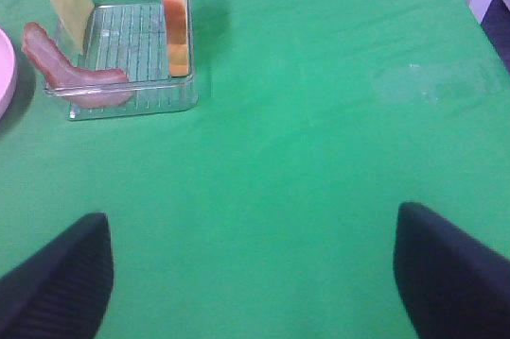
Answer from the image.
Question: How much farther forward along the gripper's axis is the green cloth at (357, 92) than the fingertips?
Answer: 34.7 centimeters

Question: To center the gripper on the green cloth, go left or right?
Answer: right

